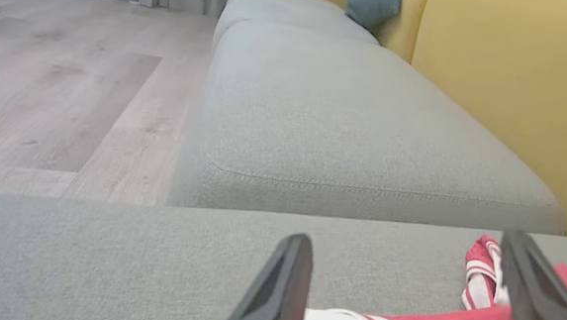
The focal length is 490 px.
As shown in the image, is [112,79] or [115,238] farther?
[112,79]

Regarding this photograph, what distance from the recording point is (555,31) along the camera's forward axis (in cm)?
82.6

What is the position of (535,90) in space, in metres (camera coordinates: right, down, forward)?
(0.473, -0.137, 0.853)

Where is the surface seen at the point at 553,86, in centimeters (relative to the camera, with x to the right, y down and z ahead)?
(47.8, -13.7, 79.8)

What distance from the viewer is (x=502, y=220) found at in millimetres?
631

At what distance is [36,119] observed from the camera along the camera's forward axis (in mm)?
1523

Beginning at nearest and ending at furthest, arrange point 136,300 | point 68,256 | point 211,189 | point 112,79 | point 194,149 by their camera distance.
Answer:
point 136,300 → point 68,256 → point 211,189 → point 194,149 → point 112,79

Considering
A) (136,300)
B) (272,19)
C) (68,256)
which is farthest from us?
(272,19)

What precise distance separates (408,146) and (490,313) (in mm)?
479

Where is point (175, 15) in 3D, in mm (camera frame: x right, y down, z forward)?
(-657, -915, 3422)

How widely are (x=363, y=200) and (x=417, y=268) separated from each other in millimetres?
245

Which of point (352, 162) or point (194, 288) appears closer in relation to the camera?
point (194, 288)

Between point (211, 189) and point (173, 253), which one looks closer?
point (173, 253)

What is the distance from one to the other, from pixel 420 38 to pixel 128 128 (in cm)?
93.2

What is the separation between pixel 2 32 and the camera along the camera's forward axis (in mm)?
2334

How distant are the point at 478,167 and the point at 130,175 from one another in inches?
34.81

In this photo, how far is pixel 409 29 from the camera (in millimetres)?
1673

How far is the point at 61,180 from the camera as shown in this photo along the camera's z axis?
1.221m

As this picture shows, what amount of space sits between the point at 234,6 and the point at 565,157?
4.911ft

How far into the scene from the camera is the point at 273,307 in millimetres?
83

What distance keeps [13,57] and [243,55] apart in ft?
4.161

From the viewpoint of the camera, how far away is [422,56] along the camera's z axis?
151.1 cm

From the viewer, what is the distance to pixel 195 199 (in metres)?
0.624
